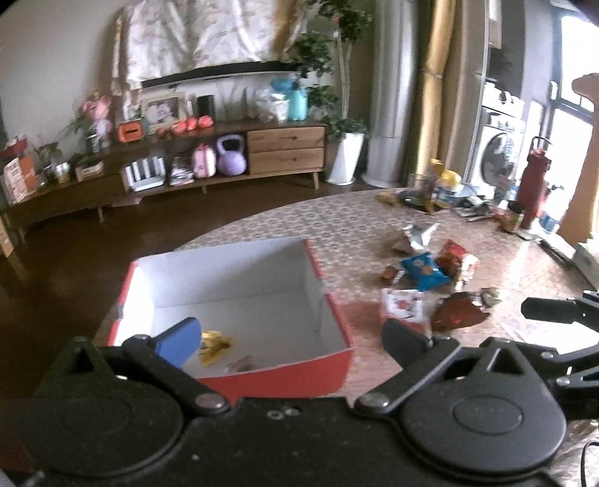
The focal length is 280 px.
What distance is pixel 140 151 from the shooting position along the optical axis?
1.577 meters

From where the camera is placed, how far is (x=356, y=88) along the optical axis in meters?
1.699

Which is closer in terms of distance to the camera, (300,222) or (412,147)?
(300,222)

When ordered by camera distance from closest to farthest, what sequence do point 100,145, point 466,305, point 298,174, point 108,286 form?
point 466,305 → point 108,286 → point 100,145 → point 298,174

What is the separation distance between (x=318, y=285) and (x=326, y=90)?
68.13 inches

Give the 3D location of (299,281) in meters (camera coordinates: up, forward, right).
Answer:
(-0.045, 0.479, 0.011)

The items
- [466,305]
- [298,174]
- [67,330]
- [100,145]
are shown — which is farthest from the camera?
[298,174]

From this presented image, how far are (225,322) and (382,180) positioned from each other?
1845 millimetres

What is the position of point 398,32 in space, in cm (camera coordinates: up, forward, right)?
(144.5, 128.2, 68.6)

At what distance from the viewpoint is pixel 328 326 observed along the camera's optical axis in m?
0.352

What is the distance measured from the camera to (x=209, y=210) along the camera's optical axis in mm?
1698

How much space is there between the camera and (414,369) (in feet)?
0.239

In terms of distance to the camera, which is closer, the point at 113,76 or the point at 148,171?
the point at 113,76

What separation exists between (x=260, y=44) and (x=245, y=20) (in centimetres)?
21.0

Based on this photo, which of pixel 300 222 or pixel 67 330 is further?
pixel 67 330

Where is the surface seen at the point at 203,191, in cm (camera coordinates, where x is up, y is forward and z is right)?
(44.9, 187.5, -63.3)

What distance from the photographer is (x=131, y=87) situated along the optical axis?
1.308 meters

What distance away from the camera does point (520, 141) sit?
1.687m

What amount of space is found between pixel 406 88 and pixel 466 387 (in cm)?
199.2

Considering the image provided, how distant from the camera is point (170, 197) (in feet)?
6.006

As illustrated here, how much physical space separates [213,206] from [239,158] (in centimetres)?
35.0

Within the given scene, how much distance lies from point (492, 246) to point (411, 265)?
315 millimetres

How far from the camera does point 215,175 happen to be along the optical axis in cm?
173.2
